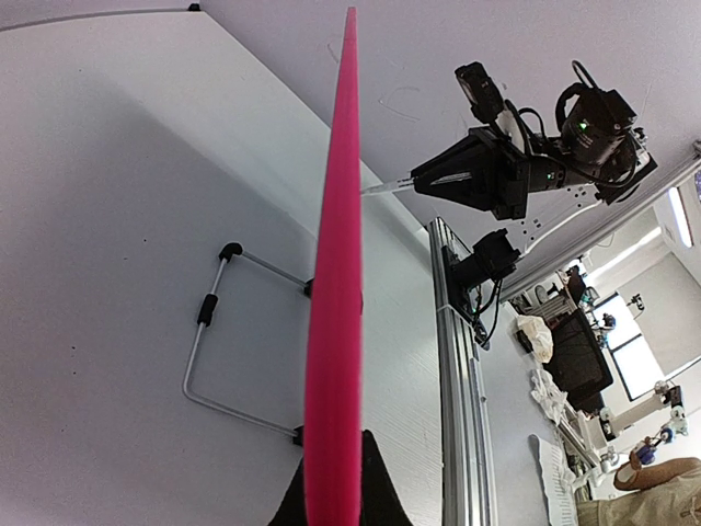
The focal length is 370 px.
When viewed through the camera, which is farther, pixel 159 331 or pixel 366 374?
pixel 366 374

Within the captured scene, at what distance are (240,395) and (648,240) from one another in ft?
18.375

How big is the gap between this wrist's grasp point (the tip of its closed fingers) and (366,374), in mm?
310

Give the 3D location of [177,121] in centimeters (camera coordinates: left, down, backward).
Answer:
(18.8, -15.7, -38.6)

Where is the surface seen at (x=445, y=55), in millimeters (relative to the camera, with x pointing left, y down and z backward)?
(-214, -410, -665)

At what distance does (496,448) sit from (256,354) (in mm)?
443

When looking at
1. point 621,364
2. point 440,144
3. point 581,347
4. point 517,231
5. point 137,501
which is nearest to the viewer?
point 137,501

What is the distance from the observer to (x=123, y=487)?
0.533 ft

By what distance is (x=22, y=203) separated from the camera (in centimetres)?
20.0

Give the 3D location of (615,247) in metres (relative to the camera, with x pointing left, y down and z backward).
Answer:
(-3.736, -0.132, -4.132)

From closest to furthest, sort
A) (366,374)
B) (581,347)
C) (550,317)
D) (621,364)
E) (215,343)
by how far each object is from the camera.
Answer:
(215,343)
(366,374)
(581,347)
(550,317)
(621,364)

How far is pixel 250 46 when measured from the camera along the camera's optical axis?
70.5 cm

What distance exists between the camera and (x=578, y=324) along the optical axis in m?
1.866

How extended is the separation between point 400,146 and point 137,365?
2.317 ft

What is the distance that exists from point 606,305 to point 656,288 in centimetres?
81.3

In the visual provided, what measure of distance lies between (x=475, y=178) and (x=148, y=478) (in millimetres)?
372

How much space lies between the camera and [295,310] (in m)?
0.366

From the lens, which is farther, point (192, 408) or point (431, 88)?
point (431, 88)

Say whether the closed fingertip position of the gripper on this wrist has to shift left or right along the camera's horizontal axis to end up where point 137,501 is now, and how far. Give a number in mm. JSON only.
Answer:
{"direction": "left", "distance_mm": 118}

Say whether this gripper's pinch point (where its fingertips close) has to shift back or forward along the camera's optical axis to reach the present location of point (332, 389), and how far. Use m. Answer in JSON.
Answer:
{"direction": "back", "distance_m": 0.037}

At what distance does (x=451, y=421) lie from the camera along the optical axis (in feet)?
1.512

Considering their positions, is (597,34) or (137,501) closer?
(137,501)

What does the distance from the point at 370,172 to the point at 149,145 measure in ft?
1.703

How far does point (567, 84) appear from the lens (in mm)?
639

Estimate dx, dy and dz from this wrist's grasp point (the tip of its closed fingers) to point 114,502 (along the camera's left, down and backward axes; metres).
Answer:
(0.128, 0.086, -0.060)

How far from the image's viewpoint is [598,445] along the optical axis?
90.3cm

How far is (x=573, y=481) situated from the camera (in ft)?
2.266
